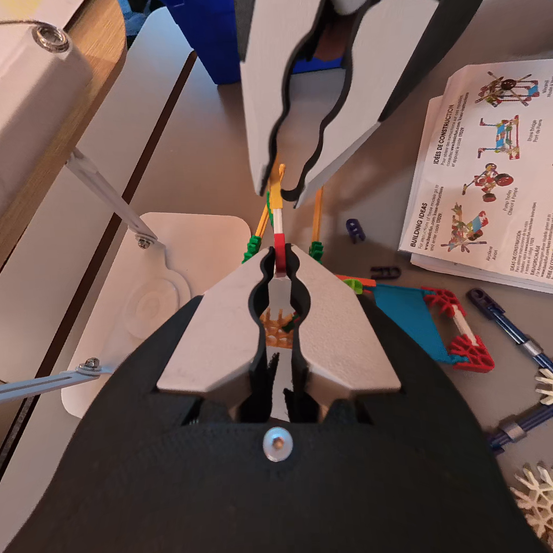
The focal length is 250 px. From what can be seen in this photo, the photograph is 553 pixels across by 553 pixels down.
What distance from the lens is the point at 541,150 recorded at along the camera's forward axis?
184mm

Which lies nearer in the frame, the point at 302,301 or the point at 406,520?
the point at 406,520

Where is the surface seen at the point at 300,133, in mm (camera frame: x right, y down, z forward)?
(28, -167, 284)

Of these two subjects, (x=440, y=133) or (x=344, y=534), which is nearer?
(x=344, y=534)

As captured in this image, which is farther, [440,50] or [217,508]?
[440,50]

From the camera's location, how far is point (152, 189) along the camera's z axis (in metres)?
0.323

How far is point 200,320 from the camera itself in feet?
0.275

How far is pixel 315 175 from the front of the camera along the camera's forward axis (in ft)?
0.436

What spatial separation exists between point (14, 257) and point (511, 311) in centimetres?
57.4

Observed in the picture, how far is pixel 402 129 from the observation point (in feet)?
0.816

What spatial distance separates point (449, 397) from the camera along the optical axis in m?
0.061

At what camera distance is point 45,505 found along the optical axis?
0.046 m

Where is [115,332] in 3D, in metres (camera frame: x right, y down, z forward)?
(-0.167, 0.057, 0.258)

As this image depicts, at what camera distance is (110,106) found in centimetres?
41.9

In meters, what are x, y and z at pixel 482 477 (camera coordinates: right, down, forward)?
(0.040, 0.039, 0.048)

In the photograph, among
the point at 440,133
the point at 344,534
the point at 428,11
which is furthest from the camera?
the point at 440,133

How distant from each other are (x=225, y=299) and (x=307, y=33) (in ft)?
0.369

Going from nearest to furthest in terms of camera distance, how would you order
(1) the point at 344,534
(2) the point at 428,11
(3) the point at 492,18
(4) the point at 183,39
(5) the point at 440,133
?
(1) the point at 344,534, (2) the point at 428,11, (5) the point at 440,133, (3) the point at 492,18, (4) the point at 183,39

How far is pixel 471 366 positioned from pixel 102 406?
178mm

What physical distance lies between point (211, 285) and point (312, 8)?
8.16 inches

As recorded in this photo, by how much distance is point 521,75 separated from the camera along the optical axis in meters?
0.200

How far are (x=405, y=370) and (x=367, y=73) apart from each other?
119 mm

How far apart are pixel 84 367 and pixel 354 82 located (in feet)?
0.958
